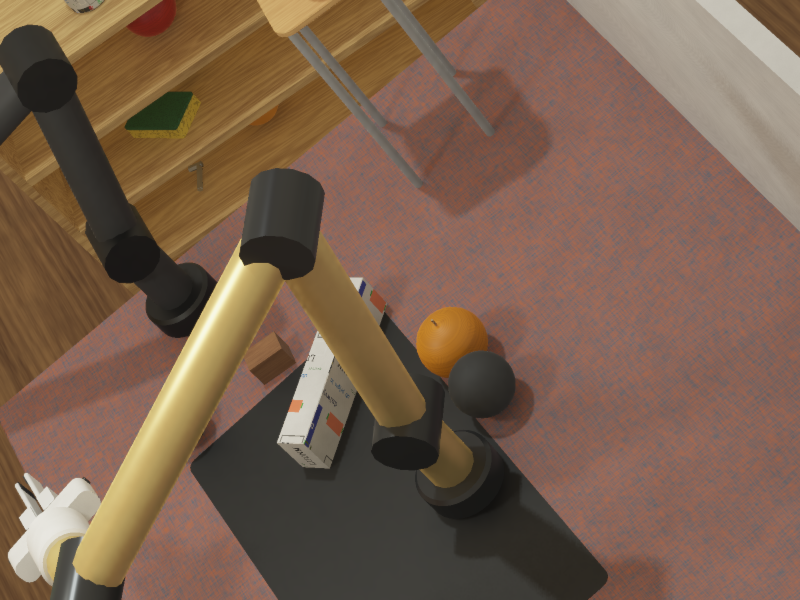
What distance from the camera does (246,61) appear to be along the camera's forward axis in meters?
3.323

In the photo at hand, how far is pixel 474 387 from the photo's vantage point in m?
2.219

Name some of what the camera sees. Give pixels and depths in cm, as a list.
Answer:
- ball (481,384): 221.7 cm

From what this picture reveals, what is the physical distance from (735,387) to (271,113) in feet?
4.621

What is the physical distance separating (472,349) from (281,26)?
1.234ft

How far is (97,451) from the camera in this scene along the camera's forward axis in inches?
99.10

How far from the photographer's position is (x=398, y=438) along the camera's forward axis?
211.0 cm

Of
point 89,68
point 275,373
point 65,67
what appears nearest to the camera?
point 65,67

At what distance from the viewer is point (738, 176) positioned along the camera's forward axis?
2.278 metres

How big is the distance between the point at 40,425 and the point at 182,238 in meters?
0.839

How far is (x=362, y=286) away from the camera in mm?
2382

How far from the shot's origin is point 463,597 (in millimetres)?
2165

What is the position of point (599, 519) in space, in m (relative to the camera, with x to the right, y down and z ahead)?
(0.186, 0.205, 2.136)

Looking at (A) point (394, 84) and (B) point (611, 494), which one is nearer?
(B) point (611, 494)

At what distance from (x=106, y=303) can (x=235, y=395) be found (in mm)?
1402

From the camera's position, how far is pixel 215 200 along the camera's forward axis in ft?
11.143

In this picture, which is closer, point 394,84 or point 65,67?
point 65,67

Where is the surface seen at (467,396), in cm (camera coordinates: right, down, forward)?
(6.6, 9.4, 222.3)
